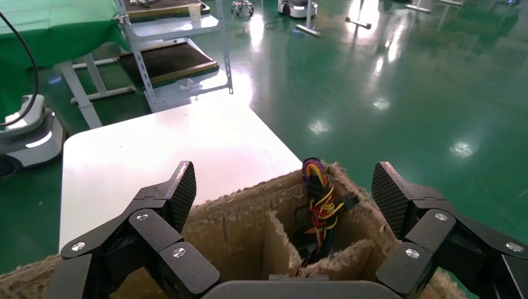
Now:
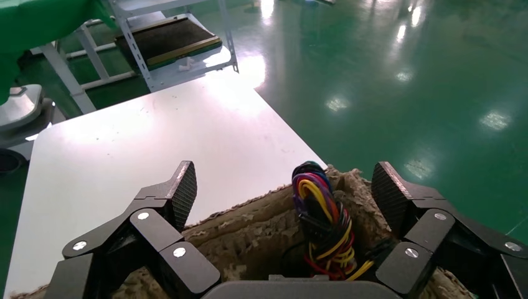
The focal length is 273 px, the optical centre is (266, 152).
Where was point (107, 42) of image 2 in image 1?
[104, 57]
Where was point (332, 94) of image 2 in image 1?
[315, 118]
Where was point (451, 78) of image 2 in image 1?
[419, 109]
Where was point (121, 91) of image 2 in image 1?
[118, 105]
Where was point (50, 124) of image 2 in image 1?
[51, 132]
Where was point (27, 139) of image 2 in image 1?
[27, 146]
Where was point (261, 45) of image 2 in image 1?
[252, 69]
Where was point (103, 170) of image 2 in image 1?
[129, 173]
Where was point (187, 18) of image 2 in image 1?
[186, 42]
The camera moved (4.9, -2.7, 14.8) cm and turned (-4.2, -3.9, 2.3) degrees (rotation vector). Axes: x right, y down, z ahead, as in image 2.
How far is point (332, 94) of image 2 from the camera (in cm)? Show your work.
Same point in image 1: (315, 118)
Lens distortion: small
Without the rotation = (315, 118) rotated by (4.2, 3.9, -2.3) degrees = (333, 94)
Parallax in x = 333 - 332 = 1 px, too small to triangulate
Estimated depth ≈ 193.3 cm
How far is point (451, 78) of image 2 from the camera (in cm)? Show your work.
Same point in image 1: (419, 109)
Lens distortion: small
Without the rotation = (419, 109) rotated by (4.2, 3.9, -2.3) degrees = (445, 79)
Parallax in x = 445 - 451 = -6 px, too small to triangulate
Estimated depth ≈ 187.5 cm
